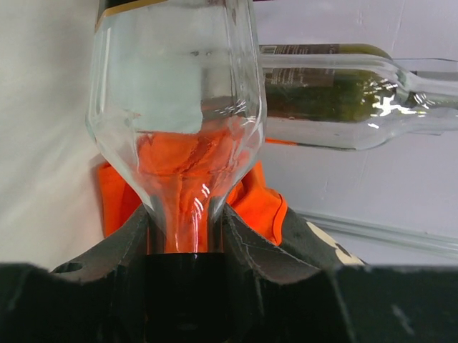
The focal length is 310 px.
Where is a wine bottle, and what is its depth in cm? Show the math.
Location: (346, 99)
Opposite edges: (378, 56), (378, 145)
Size in pixels = 145 - 56 = 89 px
Physical size ≈ 5.6 cm
Distance from the camera = focal length * physical size / size in pixels = 310 * 5.6 / 89 = 19.5 cm
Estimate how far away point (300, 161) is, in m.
0.634
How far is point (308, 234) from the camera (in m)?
0.418
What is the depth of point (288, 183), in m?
0.680
